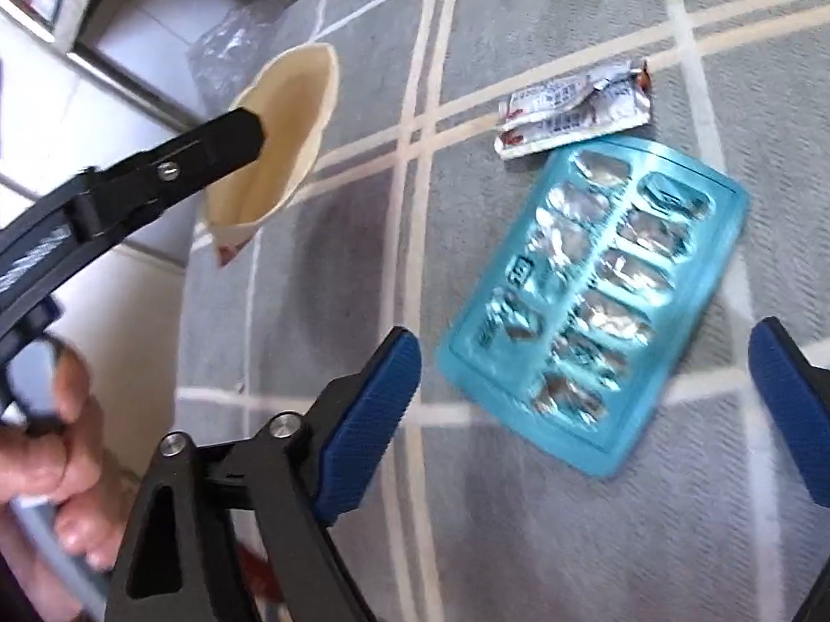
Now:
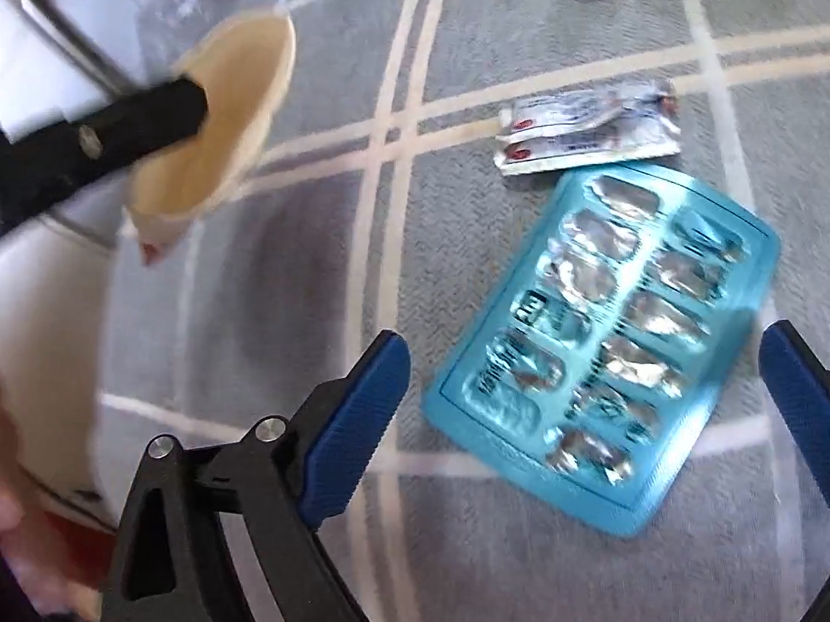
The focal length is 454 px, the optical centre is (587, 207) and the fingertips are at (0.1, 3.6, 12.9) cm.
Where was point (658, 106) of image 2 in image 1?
[632, 83]
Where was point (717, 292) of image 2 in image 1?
[683, 247]
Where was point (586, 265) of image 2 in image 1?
[569, 232]
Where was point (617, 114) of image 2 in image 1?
[590, 94]
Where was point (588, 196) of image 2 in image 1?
[570, 170]
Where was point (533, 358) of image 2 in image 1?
[523, 314]
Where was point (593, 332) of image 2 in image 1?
[569, 288]
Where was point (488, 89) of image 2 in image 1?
[492, 86]
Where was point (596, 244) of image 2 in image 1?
[575, 212]
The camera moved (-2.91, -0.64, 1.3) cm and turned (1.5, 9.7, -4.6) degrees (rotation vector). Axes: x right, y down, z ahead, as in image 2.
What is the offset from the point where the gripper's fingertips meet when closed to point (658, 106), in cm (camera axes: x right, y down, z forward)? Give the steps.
Same point in image 1: (632, 83)
Lens distortion: small
Corrected for the turn = (632, 83) rotated by (-1.5, -9.7, 4.6) degrees = (564, 97)
Parallax in x = 564 - 658 = -94 px
Pixels from centre = 564 - 587 = -23 px
Depth = (focal length * move right - pixels from centre * move ahead) / parallax = (454 * (-2.91) - (-23) * 1.3) / (-94) = (-1321.14 - (-29.9)) / (-94) = -1291.24 / (-94) = 13.7 cm
Right of the camera = (x - centre x) * depth / focal length = (658 - 587) * 13.7 / 454 = 2.1 cm
Down from the camera = (y - centre y) * depth / focal length = (106 - 207) * 13.7 / 454 = -3.0 cm
Offset = (right, down, depth) - fingertips = (2.1, -3.0, 13.7) - (0.1, 3.6, 12.9) = (2.0, -6.6, 0.8) cm
Would closing now pinch that exact spot? no
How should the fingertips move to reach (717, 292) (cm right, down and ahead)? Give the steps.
Same point in image 1: (683, 247)
Lens distortion: small
Corrected for the turn = (683, 247) rotated by (-1.5, -9.7, 4.6) degrees = (601, 262)
Parallax in x = 601 - 717 = -116 px
Pixels from centre = 601 - 587 = 14 px
Depth = (focal length * move right - pixels from centre * move ahead) / parallax = (454 * (-2.91) - 14 * 1.3) / (-116) = (-1321.14 - 18.2) / (-116) = -1339.34 / (-116) = 11.5 cm
Right of the camera: about 3.5 cm
Down from the camera: about 2.3 cm
Offset = (right, down, depth) - fingertips = (3.5, 2.3, 11.5) - (0.1, 3.6, 12.9) = (3.4, -1.3, -1.4) cm
Would closing now pinch that exact spot? maybe
